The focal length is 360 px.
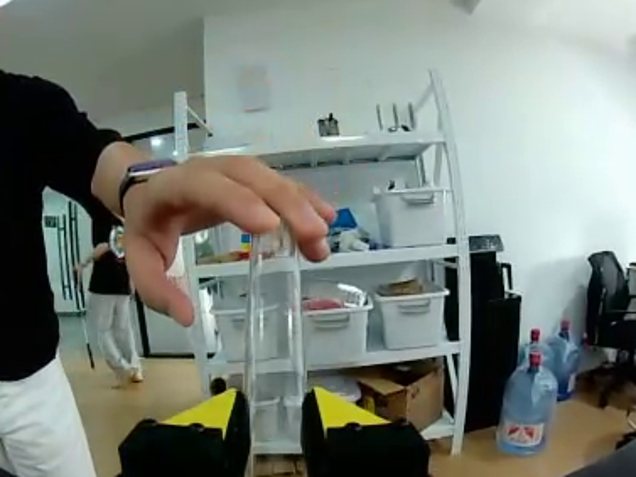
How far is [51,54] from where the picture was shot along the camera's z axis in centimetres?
187.2

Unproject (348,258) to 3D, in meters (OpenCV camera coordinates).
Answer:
(0.119, 0.079, 1.396)

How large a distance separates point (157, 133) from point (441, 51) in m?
2.68

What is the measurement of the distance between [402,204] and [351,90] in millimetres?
869

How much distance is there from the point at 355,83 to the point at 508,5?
4.115ft

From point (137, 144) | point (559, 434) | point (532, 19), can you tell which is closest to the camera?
point (559, 434)

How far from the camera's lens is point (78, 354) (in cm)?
314.3

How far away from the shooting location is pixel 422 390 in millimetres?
1389

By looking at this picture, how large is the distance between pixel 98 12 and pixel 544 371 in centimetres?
316.9

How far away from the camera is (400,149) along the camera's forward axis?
1584 mm

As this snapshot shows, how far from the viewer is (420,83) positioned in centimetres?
187.3

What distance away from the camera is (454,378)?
1.50 metres

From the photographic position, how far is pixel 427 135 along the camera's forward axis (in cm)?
140.6

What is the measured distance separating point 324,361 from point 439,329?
0.49 metres

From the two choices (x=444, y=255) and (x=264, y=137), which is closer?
(x=444, y=255)

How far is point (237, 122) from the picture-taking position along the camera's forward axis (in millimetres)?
1892

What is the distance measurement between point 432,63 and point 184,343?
3201 millimetres

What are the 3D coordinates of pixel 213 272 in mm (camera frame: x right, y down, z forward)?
(-422, 135, 1396)

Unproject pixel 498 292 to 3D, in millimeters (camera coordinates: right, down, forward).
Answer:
(937, 262, 1659)

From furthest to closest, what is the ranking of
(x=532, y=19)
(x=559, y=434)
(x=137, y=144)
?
(x=137, y=144) > (x=532, y=19) > (x=559, y=434)

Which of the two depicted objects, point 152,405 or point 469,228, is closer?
point 469,228

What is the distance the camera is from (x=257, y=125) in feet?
6.21
